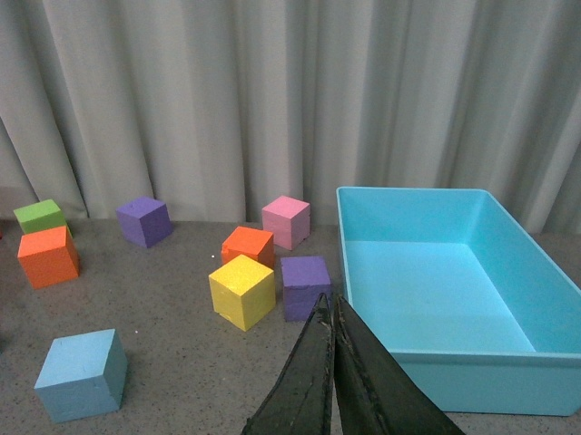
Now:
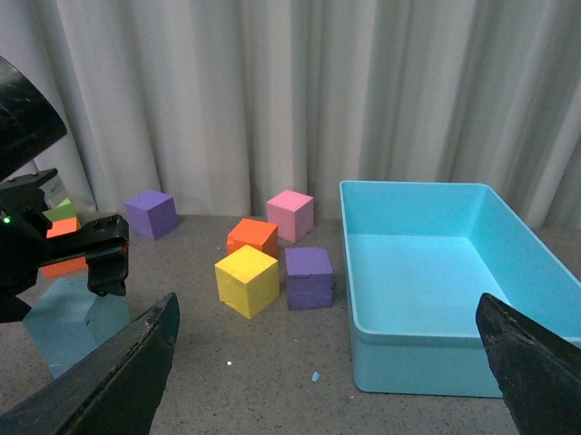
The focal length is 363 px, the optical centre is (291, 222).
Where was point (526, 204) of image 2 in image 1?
[527, 209]
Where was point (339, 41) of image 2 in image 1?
[335, 44]
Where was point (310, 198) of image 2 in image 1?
[307, 205]
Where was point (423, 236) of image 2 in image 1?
[421, 242]
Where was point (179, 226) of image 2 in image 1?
[172, 233]
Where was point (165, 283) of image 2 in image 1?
[158, 293]
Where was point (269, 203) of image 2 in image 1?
[264, 210]
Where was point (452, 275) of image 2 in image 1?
[451, 283]
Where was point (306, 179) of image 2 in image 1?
[302, 185]
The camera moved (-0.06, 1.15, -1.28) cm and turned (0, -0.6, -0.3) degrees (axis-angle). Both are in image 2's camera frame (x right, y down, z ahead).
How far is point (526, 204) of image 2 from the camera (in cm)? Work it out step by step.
Same point in image 1: (527, 209)
Lens distortion: small
Without the rotation = (527, 209) rotated by (0, 0.6, 0.3) degrees = (533, 210)
Shift in x = 533 - 526 = 7 px, too small to triangulate
Depth ≈ 69.1 cm
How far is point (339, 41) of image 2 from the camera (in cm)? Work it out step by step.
Same point in image 1: (335, 44)
Lens distortion: small
Without the rotation = (335, 44) rotated by (0, 0.6, 0.3) degrees = (340, 44)
Shift in y = 44 - 41 = 3 px, too small to triangulate
Depth ≈ 57.8 cm
